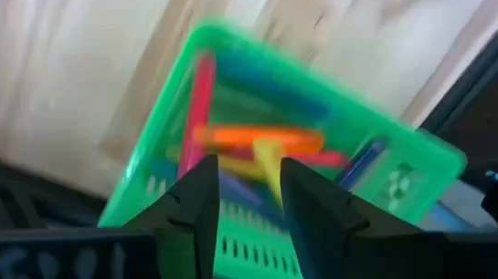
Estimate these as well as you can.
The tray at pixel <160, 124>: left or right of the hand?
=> Left.
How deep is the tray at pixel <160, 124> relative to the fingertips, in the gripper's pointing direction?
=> 1.1 centimeters.
